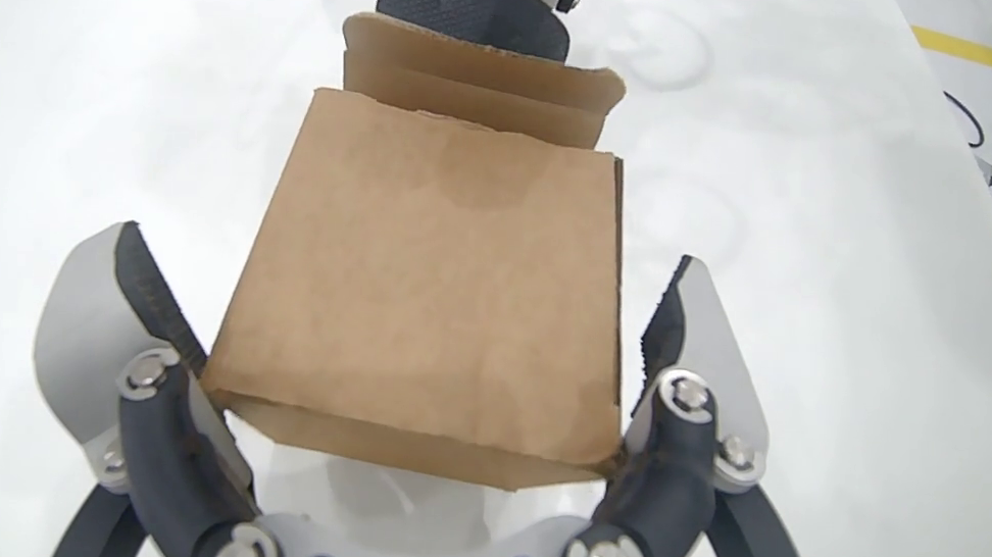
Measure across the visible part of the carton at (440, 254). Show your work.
Physical size ≈ 8.0 cm
Endpoints: (266, 213), (618, 297)
Size in pixels = √((618 − 266)² + (297 − 213)²) = 362 px
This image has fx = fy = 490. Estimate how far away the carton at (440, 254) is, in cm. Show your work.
Distance = focal length × physical size ÷ size in pixels = 490 × 8.0 ÷ 362 = 10.8 cm
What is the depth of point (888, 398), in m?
0.188
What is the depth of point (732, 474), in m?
0.077
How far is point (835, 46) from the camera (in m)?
0.302
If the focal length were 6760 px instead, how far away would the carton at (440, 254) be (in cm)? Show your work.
Distance = focal length × physical size ÷ size in pixels = 6760 × 8.0 ÷ 362 = 149.4 cm
